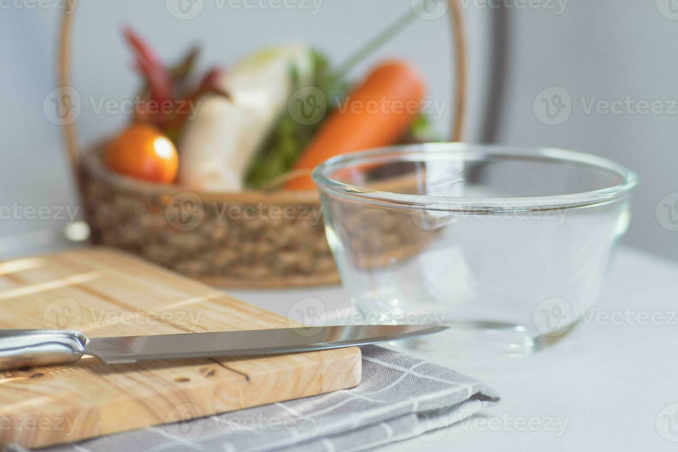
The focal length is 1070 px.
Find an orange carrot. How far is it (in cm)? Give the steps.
Pixel: (366, 118)
Opposite edges: (285, 186), (418, 74)
Size in pixels = sqrt((418 - 285)^2 + (186 - 74)^2) = 174 px
Physical size ≈ 14.5 cm
Depth = focal length * physical size / size in pixels = 1070 * 14.5 / 174 = 89.2 cm
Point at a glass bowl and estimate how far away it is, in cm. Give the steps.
Pixel: (473, 238)
Opposite edges: (327, 232), (614, 243)
Size in pixels = sqrt((614 - 327)^2 + (243 - 232)^2) = 287 px
Physical size ≈ 17.8 cm
Depth = focal length * physical size / size in pixels = 1070 * 17.8 / 287 = 66.4 cm
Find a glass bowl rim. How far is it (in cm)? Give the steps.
Pixel: (472, 202)
Opposite edges: (312, 175), (638, 180)
Size in pixels = sqrt((638 - 312)^2 + (180 - 175)^2) = 326 px
Physical size ≈ 19.0 cm
Depth = focal length * physical size / size in pixels = 1070 * 19.0 / 326 = 62.4 cm
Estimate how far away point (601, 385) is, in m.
0.602
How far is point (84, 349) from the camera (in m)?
0.550
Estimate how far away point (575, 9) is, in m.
1.187
